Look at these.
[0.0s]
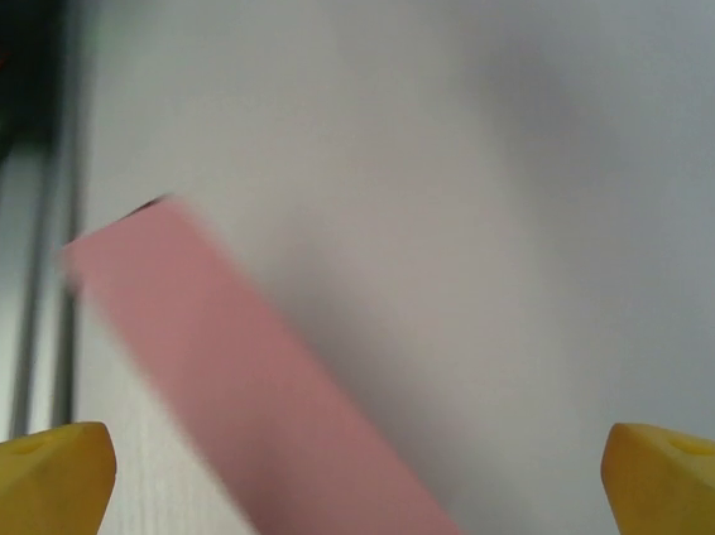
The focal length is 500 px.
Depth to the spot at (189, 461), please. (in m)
0.224 m.
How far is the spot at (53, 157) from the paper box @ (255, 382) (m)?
0.237 m.
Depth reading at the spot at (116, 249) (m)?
0.154 m.
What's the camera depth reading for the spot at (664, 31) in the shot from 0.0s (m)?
0.341 m.
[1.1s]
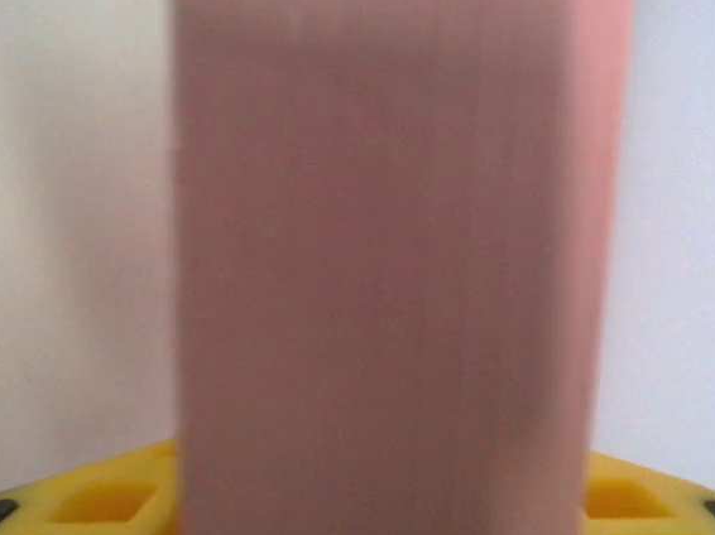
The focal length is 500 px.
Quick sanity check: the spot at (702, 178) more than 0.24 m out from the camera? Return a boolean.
True
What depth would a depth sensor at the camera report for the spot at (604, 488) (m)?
0.072 m.
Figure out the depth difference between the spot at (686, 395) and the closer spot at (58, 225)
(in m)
0.288 m.
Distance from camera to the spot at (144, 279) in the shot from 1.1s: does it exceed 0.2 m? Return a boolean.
False
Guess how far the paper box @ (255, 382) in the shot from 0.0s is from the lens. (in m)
0.138 m.
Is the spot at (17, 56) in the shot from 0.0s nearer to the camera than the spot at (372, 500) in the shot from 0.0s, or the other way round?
The spot at (372, 500) in the shot from 0.0s.
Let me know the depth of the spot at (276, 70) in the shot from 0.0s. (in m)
0.320 m.
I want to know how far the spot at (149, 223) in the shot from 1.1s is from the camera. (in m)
0.135 m.
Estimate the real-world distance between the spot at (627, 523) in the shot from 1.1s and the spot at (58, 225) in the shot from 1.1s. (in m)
0.126 m.
